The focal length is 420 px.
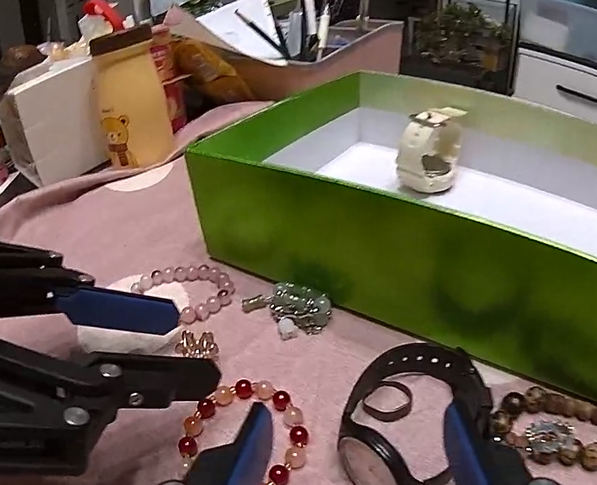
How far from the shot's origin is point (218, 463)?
0.086 m

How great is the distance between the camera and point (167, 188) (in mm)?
351

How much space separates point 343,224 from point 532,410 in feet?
0.386

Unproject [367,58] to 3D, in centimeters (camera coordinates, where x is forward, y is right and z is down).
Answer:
(47.3, 7.6, -22.6)

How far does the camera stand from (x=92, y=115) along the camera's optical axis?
0.397m

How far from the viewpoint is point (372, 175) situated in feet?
1.104

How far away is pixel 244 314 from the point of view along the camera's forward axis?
0.220 metres

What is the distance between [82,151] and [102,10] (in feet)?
0.495

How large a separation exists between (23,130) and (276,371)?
0.358m

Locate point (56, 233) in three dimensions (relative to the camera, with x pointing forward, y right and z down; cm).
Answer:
(31.3, -20.5, -1.4)

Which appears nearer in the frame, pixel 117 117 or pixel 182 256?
pixel 182 256

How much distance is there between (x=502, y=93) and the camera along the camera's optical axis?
67.95 inches

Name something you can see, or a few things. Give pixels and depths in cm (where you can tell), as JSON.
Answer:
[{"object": "yellow bear-print container", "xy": [132, 113], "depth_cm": 36.3}, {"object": "brown bead bracelet", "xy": [576, 431]}, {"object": "black watch", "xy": [399, 441]}, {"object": "pen holder", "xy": [310, 31], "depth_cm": 46.0}, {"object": "pink bead bracelet", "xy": [201, 287]}, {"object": "cream watch", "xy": [429, 151]}]

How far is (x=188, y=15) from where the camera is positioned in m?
0.385

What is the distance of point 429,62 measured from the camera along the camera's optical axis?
1.721 metres

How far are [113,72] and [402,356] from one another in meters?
0.347

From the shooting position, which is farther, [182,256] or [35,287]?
[182,256]
